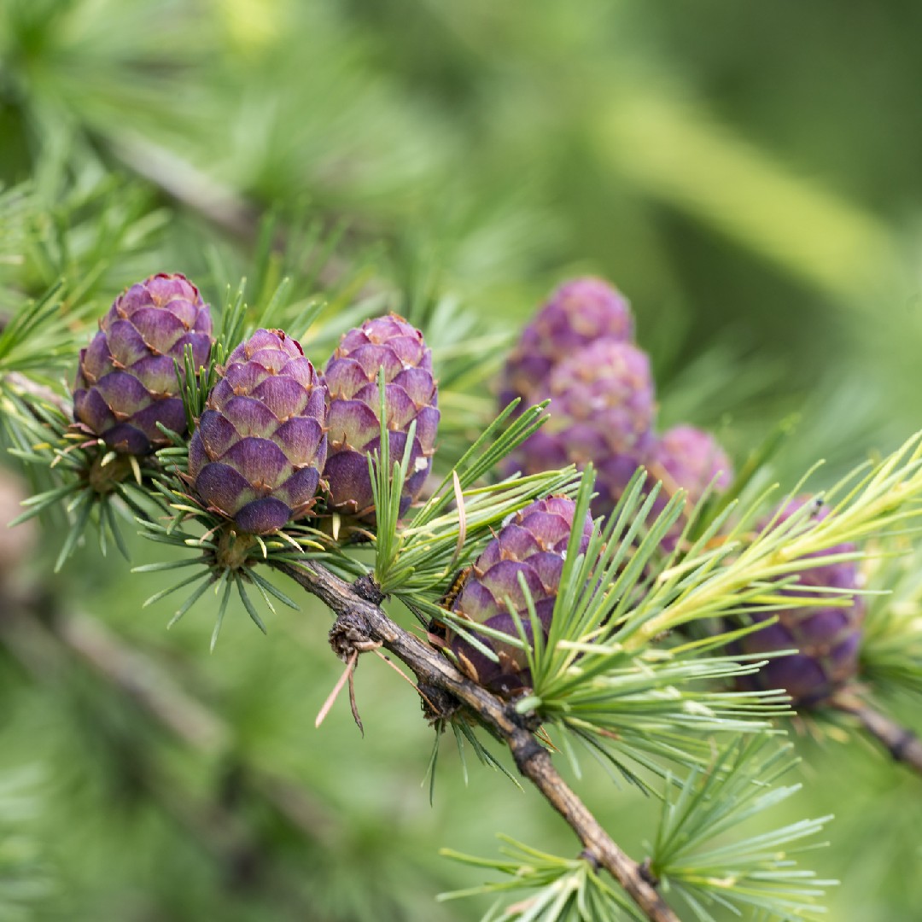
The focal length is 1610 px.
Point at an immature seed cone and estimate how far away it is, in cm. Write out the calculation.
Location: (366, 410)
Endpoints: (362, 515), (393, 313)
Size in the image = √((393 − 362)² + (515 − 313)²) = 204 px
Actual size ≈ 2.6 cm
Depth = focal length × actual size ÷ size in the image = 1610 × 2.6 ÷ 204 = 20.5 cm
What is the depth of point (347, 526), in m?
0.209
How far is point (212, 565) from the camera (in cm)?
20.2
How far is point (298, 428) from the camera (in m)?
0.197
